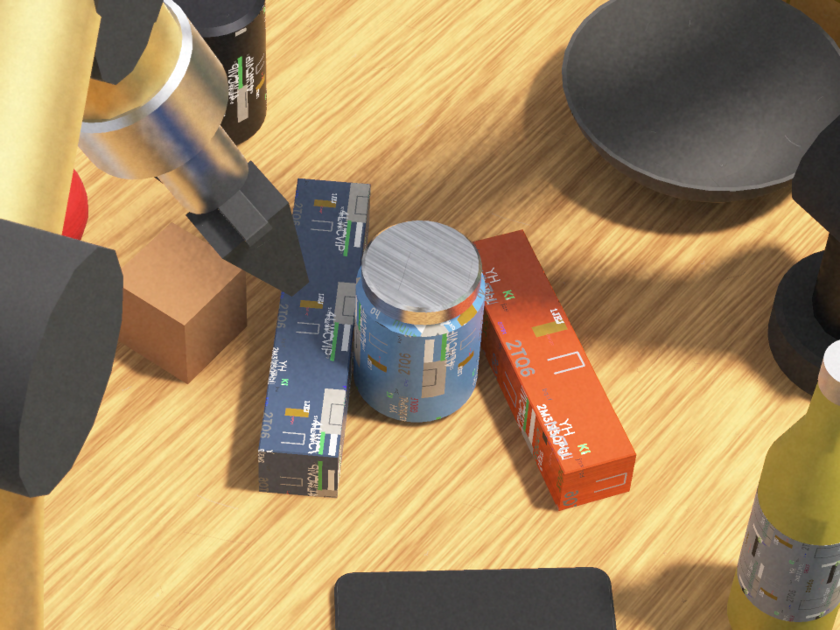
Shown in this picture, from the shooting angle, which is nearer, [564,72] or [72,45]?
[72,45]

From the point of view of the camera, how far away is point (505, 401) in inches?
56.37

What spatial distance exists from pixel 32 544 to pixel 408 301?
23.35 inches

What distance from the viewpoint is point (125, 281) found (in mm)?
1405

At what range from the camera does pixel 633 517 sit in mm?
1382

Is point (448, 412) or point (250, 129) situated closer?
point (448, 412)

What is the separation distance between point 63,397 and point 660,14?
37.44 inches

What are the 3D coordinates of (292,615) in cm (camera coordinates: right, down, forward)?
(-7.1, 16.8, 133.2)

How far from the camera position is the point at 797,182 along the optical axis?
136.6 centimetres

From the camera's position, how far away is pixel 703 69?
5.256 ft

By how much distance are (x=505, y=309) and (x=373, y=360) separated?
94 millimetres

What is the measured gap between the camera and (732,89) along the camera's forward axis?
62.84 inches

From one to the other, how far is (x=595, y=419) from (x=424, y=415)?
0.103m

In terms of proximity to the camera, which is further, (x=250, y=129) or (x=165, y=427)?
(x=250, y=129)

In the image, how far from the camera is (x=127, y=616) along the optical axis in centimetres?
132.7

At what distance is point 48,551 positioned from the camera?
4.435ft

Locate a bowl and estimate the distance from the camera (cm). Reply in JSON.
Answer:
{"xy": [703, 93], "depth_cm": 159.5}

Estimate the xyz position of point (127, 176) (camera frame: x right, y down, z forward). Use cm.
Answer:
(-12.1, -5.7, 98.6)
